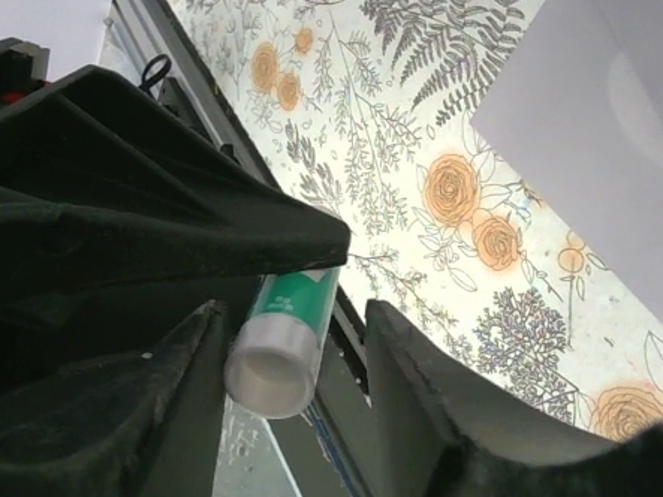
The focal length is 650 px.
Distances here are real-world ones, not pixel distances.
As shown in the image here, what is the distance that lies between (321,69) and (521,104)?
0.170 metres

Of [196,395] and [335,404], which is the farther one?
[335,404]

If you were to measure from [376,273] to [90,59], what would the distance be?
583 millimetres

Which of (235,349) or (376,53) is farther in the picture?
(376,53)

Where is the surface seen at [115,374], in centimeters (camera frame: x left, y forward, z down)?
(3.2, 9.6, 1.9)

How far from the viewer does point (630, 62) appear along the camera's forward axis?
0.270m

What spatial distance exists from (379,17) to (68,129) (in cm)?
28.9

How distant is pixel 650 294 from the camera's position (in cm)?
27.2

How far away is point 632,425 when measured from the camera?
28.3 centimetres

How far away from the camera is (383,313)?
13.1 centimetres

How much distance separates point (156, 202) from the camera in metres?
0.149

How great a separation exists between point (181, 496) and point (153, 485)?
0.061 feet

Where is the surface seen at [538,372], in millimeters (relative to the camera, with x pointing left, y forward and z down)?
(-100, 320, 60)

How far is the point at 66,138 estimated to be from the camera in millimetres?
143

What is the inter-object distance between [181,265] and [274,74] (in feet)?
1.246

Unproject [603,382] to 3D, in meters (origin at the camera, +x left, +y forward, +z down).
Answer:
(-0.120, 0.293, 0.059)

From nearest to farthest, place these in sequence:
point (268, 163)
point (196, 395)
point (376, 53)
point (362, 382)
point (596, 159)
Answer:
1. point (196, 395)
2. point (596, 159)
3. point (376, 53)
4. point (362, 382)
5. point (268, 163)

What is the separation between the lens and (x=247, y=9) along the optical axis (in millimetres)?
517

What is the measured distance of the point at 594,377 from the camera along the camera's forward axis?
0.296m

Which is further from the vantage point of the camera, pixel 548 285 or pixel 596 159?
pixel 548 285

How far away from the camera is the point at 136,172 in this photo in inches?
5.83

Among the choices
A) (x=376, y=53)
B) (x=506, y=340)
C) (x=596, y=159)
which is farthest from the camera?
(x=376, y=53)
